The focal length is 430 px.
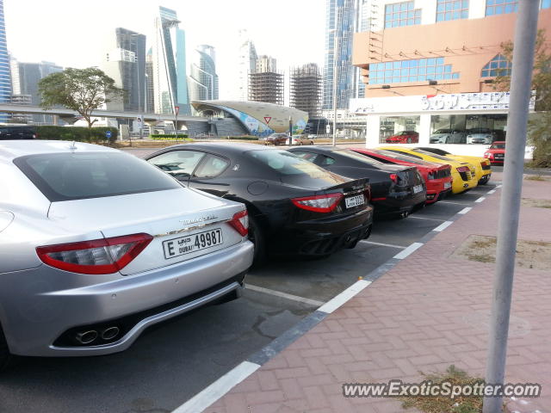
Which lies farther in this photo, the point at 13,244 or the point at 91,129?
the point at 91,129

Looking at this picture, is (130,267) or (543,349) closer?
(130,267)

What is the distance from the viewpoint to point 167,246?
9.04ft

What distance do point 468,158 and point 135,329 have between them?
13207mm

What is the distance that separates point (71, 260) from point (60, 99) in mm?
53711

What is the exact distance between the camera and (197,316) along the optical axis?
12.5 ft

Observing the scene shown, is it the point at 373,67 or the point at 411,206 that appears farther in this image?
the point at 373,67

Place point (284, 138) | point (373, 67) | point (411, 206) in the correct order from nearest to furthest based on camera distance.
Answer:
1. point (411, 206)
2. point (373, 67)
3. point (284, 138)

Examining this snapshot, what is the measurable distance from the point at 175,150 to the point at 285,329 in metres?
3.17

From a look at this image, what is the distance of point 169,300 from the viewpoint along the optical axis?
107 inches

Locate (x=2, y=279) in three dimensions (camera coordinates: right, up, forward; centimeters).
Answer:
(-154, -41, 240)

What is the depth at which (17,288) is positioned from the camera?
2.39 m

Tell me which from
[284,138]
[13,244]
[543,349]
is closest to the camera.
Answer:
[13,244]

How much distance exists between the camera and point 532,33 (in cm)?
188

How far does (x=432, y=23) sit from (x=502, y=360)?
39.6 m

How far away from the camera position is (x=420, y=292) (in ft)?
14.3

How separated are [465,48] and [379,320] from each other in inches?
1461

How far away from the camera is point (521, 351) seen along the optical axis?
10.3ft

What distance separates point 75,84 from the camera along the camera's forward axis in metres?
49.7

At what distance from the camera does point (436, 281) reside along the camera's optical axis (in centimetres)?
470

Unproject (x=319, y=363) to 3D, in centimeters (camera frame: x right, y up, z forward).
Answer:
(31, -110, 298)

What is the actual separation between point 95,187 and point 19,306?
1028mm

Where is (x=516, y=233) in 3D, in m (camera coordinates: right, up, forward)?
(1.17, -0.13, 2.06)
